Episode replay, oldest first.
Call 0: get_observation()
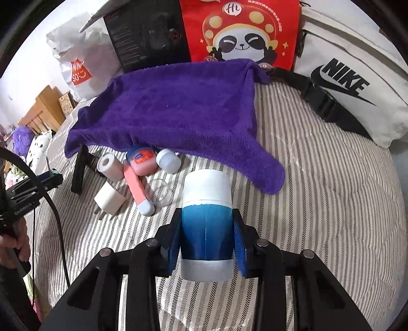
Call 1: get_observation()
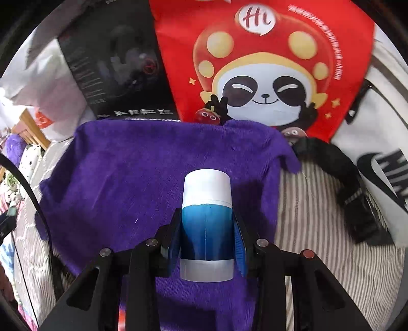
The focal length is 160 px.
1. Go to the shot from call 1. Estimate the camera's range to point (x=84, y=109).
246 mm
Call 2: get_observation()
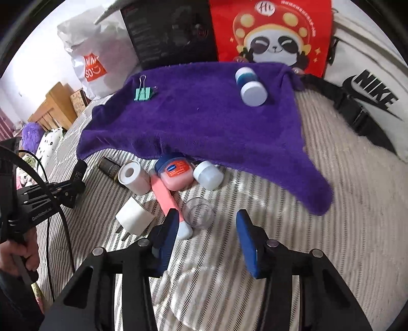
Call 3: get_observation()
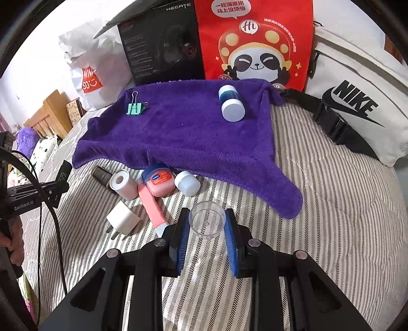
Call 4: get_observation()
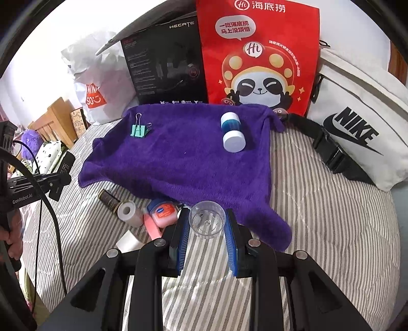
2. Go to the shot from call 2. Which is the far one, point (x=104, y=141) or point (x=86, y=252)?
point (x=104, y=141)
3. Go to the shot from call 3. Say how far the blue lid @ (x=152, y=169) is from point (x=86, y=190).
140 mm
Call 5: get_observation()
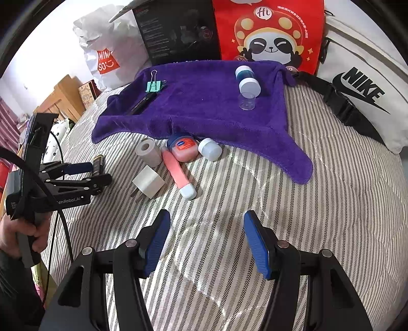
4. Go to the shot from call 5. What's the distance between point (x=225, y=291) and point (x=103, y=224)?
177 mm
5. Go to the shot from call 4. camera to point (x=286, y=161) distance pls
241 mm
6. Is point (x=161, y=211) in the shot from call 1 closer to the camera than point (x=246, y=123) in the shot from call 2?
yes
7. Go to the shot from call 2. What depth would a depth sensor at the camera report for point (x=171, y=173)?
151 mm
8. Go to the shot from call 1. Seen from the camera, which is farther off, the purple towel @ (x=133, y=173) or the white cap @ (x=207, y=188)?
the purple towel
